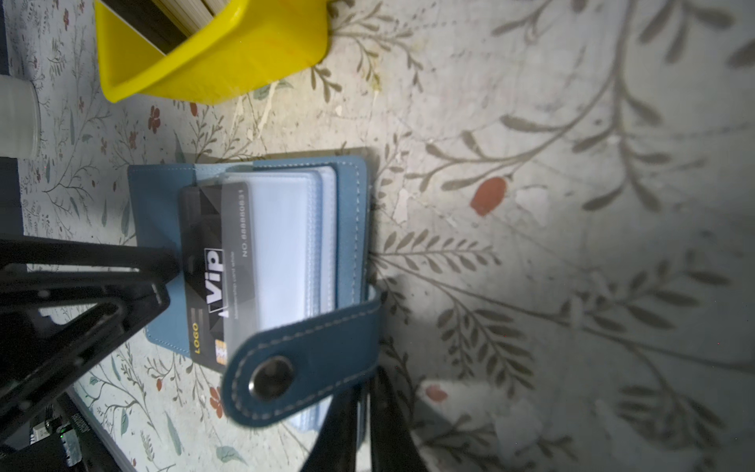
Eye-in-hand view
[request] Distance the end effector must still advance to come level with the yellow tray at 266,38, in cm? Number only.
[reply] 2.9
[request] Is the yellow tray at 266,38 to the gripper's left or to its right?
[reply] left
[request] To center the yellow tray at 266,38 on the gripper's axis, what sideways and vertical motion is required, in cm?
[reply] left 3.0 / up 10.0
